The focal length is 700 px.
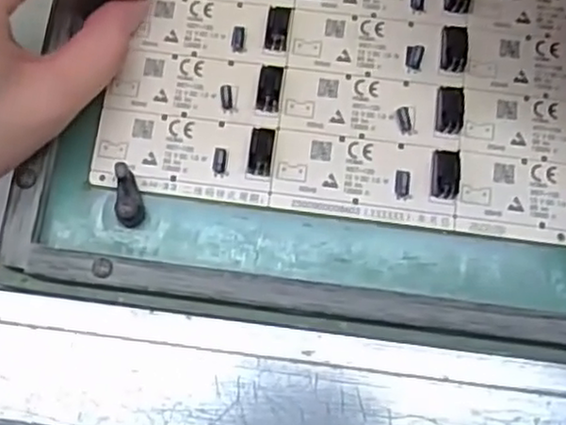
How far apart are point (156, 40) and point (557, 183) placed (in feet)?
0.506

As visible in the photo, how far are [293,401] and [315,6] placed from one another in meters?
0.143

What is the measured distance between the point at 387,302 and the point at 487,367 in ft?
0.129

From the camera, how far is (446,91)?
257 millimetres

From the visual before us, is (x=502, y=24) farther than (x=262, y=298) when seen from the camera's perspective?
Yes

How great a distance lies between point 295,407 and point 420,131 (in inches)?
4.16

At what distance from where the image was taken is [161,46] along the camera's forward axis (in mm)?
259

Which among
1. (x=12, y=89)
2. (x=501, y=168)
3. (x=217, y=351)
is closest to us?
(x=12, y=89)

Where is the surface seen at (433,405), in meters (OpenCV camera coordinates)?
(0.048, 0.061, 0.231)

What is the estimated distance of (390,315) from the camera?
234 millimetres

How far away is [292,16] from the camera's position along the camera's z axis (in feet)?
0.861

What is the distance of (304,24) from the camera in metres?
0.262

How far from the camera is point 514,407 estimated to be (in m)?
0.231

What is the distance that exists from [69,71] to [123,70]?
0.037 m

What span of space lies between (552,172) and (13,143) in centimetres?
18.5

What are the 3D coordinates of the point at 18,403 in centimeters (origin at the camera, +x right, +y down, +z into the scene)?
(-8.4, 6.1, 22.3)

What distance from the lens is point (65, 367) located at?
226 mm

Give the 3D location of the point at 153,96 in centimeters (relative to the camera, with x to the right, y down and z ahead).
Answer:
(-4.8, -4.3, 25.6)

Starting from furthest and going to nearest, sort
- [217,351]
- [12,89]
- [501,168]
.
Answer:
[501,168] → [217,351] → [12,89]

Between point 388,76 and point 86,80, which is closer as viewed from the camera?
point 86,80

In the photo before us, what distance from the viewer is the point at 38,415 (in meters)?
0.223

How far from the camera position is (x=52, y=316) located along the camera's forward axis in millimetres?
234

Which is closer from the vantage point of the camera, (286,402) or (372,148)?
(286,402)
